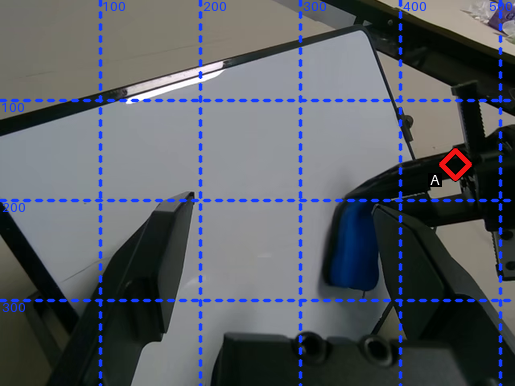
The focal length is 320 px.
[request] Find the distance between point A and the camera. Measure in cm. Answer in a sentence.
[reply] From the viewpoint of this photo, point A is 19.5 centimetres away.
